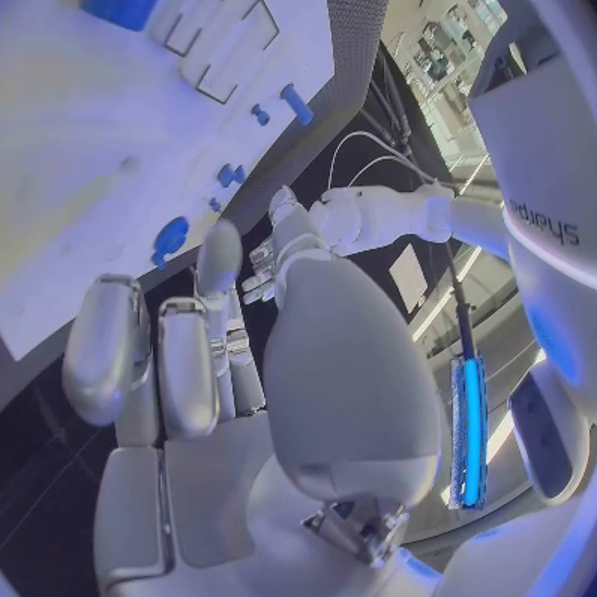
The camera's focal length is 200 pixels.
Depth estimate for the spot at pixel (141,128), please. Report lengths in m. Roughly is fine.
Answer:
0.10 meters
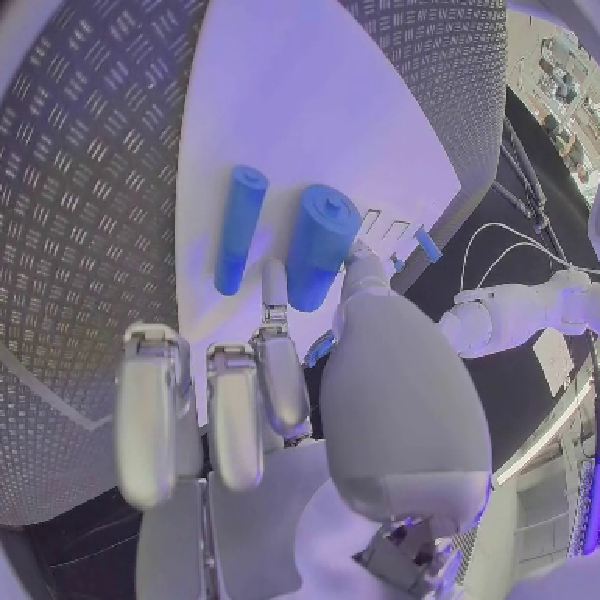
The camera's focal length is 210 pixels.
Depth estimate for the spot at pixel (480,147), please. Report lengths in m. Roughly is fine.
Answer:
0.20 meters
